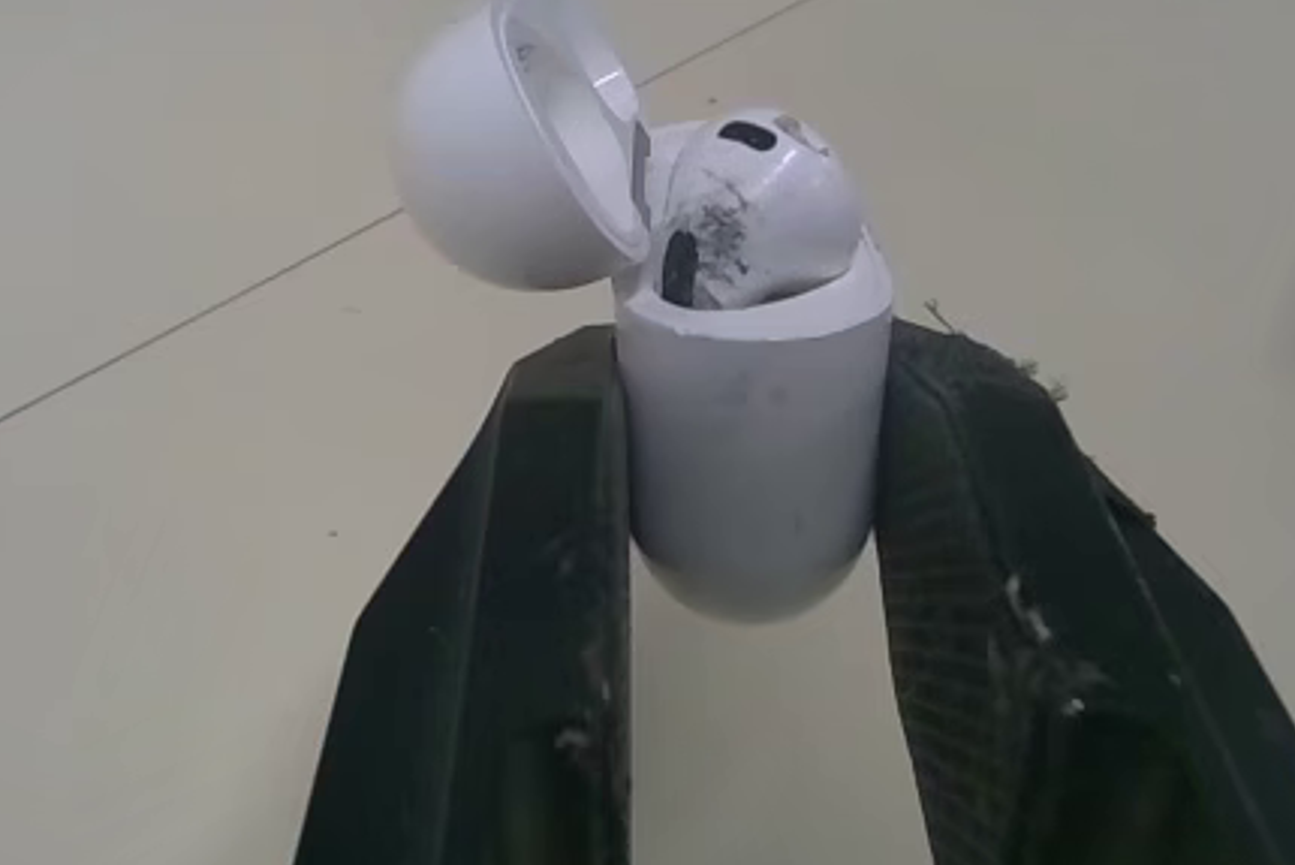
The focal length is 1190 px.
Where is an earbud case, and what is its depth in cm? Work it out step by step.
Location: (742, 450)
Edges: (483, 0), (859, 545)
Size in pixels = sqrt((859 - 483)^2 + (545 - 0)^2) = 662 px
Physical size ≈ 4.7 cm
Distance = focal length * physical size / size in pixels = 1190 * 4.7 / 662 = 8.4 cm
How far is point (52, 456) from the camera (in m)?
0.217
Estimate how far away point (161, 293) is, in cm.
26.3
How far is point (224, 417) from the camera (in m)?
0.228
